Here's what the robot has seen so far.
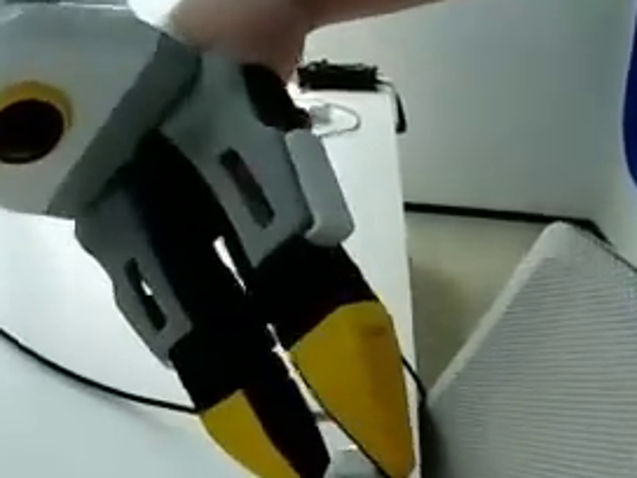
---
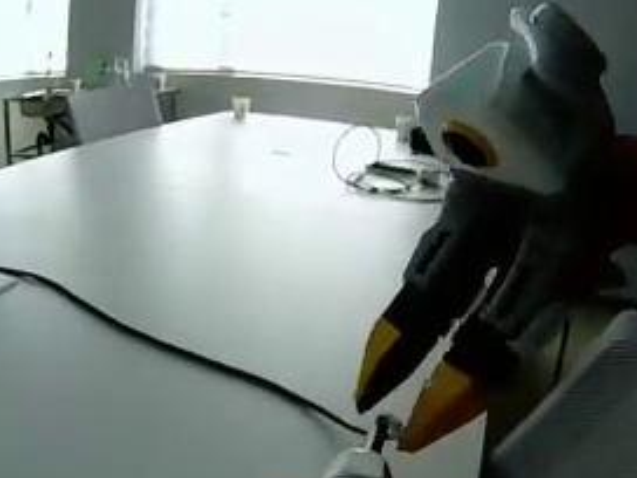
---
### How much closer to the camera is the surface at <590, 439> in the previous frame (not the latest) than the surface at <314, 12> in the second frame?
223.1 cm

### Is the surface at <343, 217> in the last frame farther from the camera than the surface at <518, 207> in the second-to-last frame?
no

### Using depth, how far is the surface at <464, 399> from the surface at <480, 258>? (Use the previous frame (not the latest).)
201.5 cm

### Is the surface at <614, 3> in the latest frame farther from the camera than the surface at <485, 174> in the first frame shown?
no

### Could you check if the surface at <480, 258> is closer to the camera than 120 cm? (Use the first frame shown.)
no

